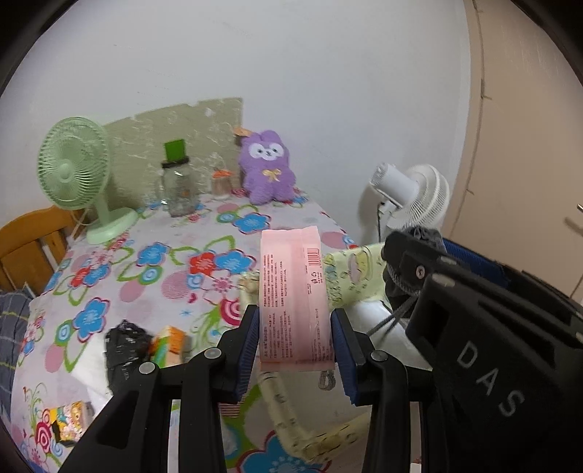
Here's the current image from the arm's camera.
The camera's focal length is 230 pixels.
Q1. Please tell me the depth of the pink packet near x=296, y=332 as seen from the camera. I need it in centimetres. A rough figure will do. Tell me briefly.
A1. The depth of the pink packet near x=296, y=332 is 11 centimetres.

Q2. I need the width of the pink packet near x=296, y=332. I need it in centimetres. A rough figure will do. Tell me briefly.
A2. The pink packet near x=296, y=332 measures 4 centimetres across.

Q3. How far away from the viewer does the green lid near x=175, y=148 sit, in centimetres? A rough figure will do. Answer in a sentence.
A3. The distance between the lens and the green lid near x=175, y=148 is 42 centimetres.

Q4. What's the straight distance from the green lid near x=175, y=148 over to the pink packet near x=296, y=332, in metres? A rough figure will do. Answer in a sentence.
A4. The distance of the green lid near x=175, y=148 from the pink packet near x=296, y=332 is about 0.50 metres.

